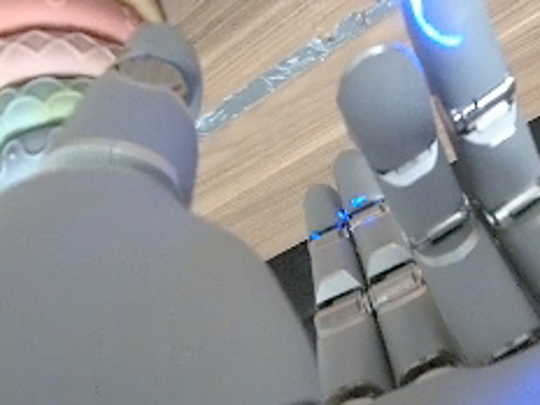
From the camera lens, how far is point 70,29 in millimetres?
232

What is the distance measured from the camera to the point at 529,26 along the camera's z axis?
33.6cm

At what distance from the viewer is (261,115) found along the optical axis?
37.0cm

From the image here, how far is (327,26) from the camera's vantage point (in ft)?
1.000

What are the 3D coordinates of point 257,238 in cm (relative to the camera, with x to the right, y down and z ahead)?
(-0.8, 3.6, 56.2)

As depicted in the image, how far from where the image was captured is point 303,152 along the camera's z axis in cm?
42.4

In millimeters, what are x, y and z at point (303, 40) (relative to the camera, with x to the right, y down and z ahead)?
(23, -86, 313)

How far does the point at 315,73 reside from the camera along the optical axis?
1.112 feet

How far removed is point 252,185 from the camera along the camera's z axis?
45.6cm

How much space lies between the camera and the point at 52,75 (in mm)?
228

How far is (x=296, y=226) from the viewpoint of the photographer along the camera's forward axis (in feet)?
1.846

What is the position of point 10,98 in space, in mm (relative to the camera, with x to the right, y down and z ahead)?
(-92, -34, 227)
